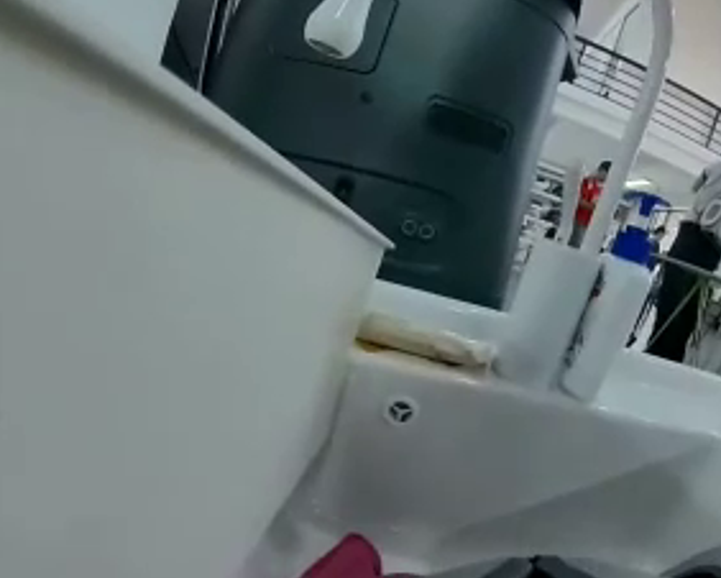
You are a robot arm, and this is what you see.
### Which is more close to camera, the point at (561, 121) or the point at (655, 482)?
The point at (655, 482).

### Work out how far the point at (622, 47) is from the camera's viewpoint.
Roughly 165.1in.

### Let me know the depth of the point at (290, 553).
Roughly 10.0in.

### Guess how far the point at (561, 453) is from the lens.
Roughly 9.8in.

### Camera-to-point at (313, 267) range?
Roughly 5.9in.

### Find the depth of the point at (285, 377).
Roughly 5.9in.

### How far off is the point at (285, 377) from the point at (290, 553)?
Roughly 7.4in.

